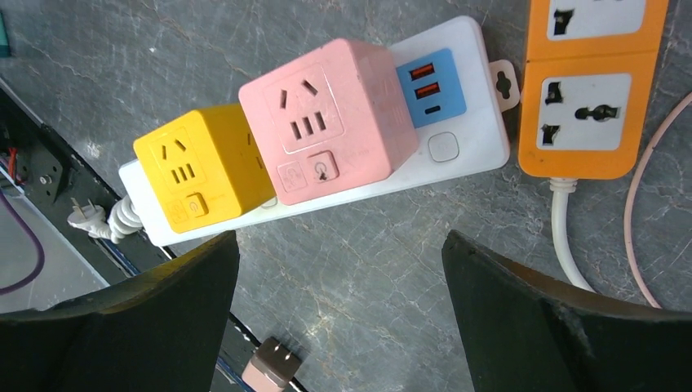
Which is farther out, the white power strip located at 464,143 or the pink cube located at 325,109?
the white power strip
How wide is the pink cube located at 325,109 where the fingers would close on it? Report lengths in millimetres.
76 millimetres
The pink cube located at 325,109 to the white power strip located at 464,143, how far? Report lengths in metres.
0.082 metres
